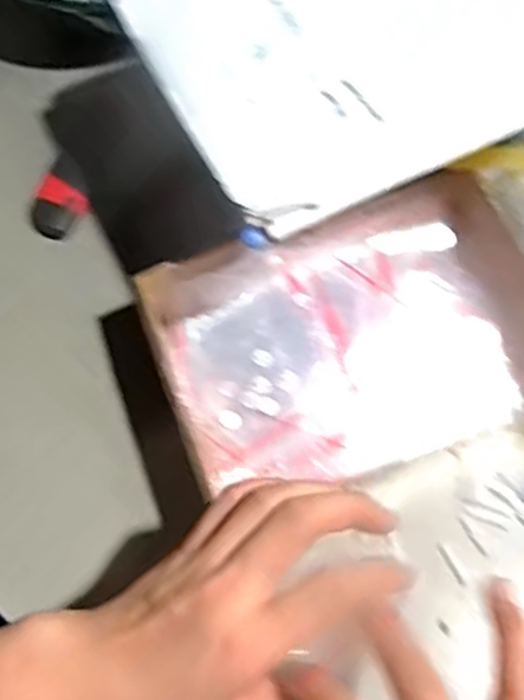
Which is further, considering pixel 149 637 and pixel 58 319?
pixel 58 319

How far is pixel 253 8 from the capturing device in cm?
47.7

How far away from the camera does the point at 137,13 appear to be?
476 mm

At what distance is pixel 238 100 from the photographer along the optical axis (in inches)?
17.80

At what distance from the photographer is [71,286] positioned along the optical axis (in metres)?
0.59

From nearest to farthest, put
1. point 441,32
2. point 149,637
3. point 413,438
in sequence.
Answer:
point 149,637 < point 441,32 < point 413,438

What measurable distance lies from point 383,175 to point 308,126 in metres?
0.05

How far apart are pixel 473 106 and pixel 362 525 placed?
0.25 metres

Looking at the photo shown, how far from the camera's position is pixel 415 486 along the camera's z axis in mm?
516

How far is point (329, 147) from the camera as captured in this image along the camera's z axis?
1.445 ft

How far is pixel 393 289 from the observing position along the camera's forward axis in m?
0.55

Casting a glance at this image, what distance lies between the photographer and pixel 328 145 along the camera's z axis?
0.44 meters

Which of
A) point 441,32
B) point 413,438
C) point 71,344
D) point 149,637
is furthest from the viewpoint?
point 71,344

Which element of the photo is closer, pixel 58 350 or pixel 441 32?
pixel 441 32

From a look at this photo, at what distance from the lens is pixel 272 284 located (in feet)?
1.82

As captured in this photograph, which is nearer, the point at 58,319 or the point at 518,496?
the point at 518,496

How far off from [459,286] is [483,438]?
0.11 m

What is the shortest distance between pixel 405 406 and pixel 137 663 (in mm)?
262

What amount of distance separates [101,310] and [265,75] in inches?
8.51

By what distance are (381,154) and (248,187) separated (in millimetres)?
78

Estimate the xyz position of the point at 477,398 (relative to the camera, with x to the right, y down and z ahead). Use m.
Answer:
(0.145, 0.033, 0.524)

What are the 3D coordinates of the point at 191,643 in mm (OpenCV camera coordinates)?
(-30, 123, 330)

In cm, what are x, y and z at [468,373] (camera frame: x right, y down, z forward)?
(14.1, 1.6, 53.1)
